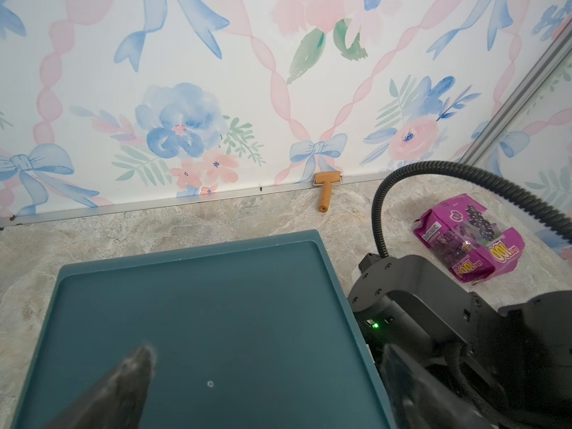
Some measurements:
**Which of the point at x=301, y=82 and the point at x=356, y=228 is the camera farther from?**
point at x=356, y=228

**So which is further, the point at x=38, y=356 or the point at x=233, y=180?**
point at x=233, y=180

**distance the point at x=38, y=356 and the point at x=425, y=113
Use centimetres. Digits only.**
74.0

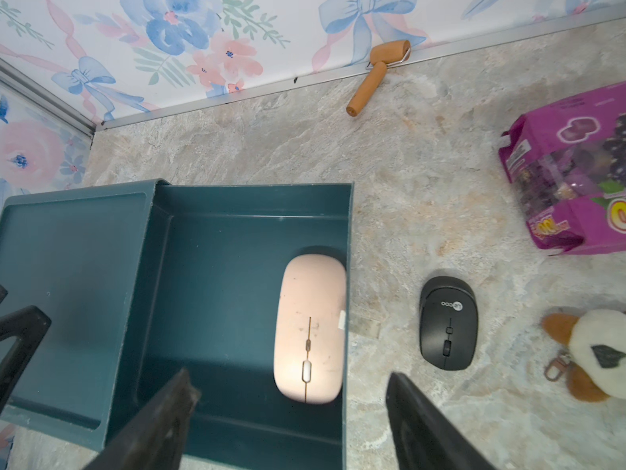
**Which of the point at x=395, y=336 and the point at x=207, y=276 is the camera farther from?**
point at x=395, y=336

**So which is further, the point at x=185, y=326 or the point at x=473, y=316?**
point at x=473, y=316

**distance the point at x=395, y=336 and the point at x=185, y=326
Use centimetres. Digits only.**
25.0

